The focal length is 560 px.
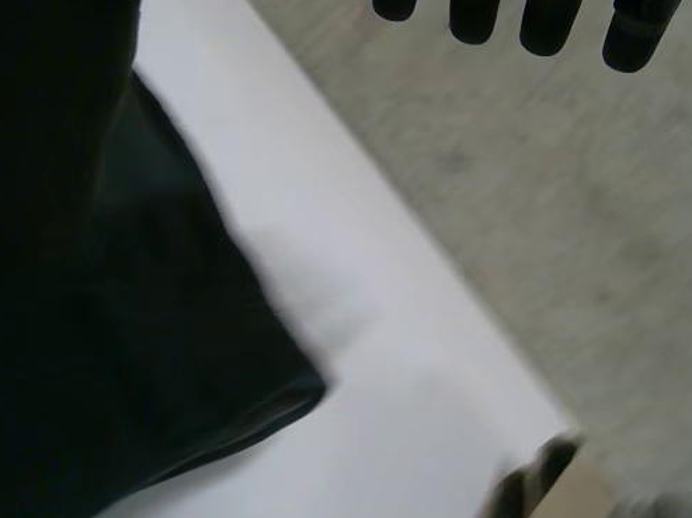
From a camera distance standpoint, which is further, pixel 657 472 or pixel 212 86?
pixel 657 472

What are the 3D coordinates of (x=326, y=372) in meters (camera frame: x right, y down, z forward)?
(-0.010, 0.059, 0.293)

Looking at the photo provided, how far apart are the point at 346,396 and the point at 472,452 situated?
0.119m

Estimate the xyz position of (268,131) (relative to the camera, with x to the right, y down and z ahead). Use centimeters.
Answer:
(-6.0, -10.0, 43.4)

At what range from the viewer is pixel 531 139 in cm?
54.0

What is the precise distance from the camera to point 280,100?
1.642 feet

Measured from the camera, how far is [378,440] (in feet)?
0.962

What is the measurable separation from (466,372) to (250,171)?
0.228m

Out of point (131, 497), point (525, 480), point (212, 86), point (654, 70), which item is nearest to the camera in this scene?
point (131, 497)

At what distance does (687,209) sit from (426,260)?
24.7cm

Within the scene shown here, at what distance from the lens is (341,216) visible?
1.432 ft

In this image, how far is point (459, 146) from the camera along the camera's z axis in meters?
0.569

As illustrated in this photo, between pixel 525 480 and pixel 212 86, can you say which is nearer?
pixel 525 480

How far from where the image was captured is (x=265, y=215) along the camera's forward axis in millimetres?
347

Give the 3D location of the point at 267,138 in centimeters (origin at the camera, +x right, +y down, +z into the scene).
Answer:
(-6.0, -9.2, 42.2)

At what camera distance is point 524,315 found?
0.575 m

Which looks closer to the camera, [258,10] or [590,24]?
[590,24]

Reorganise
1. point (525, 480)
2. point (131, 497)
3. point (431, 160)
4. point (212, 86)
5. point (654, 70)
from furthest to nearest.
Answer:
1. point (431, 160)
2. point (654, 70)
3. point (212, 86)
4. point (525, 480)
5. point (131, 497)

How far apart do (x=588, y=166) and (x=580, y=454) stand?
0.315 metres

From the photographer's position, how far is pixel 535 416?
49.9cm

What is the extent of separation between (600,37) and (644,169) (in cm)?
13.1

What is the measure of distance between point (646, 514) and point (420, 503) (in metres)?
0.127

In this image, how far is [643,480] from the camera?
558 mm
